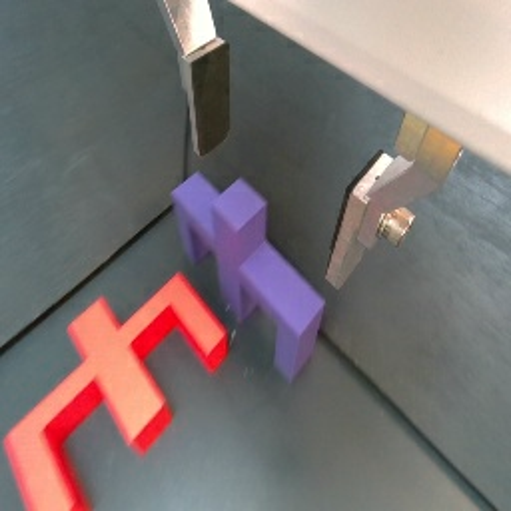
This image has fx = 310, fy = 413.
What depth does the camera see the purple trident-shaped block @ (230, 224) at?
227 mm

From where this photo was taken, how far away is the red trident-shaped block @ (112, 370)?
248 mm

